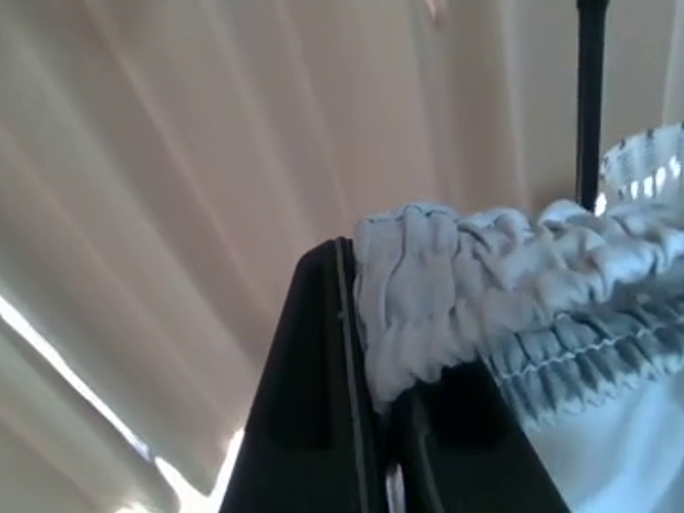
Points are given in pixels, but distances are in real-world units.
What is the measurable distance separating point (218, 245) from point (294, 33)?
0.291 m

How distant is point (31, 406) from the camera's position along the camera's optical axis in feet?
2.588

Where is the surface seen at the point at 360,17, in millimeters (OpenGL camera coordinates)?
(21, 292, -765)

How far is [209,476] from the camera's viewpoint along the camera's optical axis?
1.039 m

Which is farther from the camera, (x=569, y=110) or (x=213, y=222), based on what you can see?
(x=569, y=110)

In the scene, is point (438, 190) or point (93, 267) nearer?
point (93, 267)

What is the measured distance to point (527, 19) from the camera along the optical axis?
903 millimetres

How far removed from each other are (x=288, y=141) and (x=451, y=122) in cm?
27.3

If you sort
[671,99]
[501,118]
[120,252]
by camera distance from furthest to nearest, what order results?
[671,99]
[501,118]
[120,252]

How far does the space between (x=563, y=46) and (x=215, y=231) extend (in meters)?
0.609

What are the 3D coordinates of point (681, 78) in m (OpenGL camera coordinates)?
(0.646, 0.339, -1.211)

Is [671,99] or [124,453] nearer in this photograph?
[124,453]

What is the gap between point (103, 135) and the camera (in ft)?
2.203

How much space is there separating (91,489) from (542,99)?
0.959 metres

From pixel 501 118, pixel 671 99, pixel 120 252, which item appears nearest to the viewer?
pixel 120 252

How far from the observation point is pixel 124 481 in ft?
3.080

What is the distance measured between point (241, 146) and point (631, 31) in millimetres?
717

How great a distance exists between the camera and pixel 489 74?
909 mm

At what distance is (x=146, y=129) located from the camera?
708mm

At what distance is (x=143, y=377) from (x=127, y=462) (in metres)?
0.157

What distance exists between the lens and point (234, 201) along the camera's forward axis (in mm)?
801

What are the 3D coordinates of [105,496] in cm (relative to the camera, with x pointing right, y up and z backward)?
(-39.0, -39.5, -96.1)

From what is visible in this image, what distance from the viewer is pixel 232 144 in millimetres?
748
